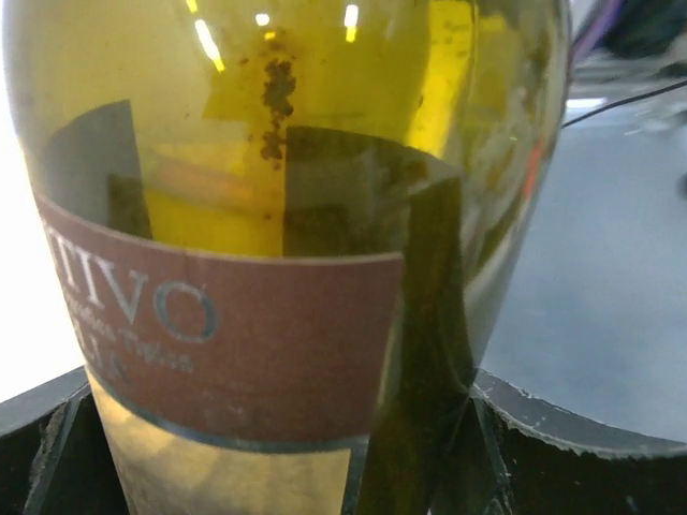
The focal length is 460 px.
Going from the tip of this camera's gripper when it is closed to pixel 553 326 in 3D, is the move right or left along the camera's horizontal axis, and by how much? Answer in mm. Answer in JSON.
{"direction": "right", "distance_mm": 232}

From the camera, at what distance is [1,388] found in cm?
39.8

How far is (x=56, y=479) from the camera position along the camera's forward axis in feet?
0.242

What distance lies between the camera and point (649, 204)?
0.589m

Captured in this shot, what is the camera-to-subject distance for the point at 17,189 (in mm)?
515

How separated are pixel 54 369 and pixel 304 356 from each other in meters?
0.459

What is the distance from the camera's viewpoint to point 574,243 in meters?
0.546

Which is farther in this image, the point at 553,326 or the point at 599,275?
the point at 599,275

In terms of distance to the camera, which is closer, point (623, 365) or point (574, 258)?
point (623, 365)

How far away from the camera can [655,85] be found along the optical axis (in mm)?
715

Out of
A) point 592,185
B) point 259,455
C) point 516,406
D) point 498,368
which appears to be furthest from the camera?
point 592,185

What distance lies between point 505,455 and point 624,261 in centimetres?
54.7

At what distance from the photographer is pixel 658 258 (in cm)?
54.8

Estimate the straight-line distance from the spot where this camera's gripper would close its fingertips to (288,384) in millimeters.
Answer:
94

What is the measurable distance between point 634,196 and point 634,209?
2.2 cm

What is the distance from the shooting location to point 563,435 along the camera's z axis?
0.232 ft

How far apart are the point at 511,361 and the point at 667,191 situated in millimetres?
334

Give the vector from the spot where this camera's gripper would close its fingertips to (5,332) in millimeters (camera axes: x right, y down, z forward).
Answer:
(-314, 48, 279)

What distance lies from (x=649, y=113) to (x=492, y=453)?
0.755m

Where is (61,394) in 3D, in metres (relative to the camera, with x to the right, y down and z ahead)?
(-0.055, 0.027, 0.085)

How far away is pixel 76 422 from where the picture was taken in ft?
0.262

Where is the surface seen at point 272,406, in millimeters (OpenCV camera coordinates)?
(-9, 18, 55)

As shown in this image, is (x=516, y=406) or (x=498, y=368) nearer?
(x=516, y=406)

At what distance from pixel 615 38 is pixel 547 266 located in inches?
17.41

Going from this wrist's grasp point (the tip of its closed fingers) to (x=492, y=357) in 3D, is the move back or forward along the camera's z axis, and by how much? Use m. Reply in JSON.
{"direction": "forward", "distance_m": 0.314}

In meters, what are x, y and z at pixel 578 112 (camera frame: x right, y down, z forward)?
(0.322, -0.201, 0.659)

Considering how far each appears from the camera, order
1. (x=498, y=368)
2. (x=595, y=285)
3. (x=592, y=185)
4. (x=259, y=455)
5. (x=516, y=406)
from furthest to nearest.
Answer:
1. (x=592, y=185)
2. (x=595, y=285)
3. (x=498, y=368)
4. (x=516, y=406)
5. (x=259, y=455)
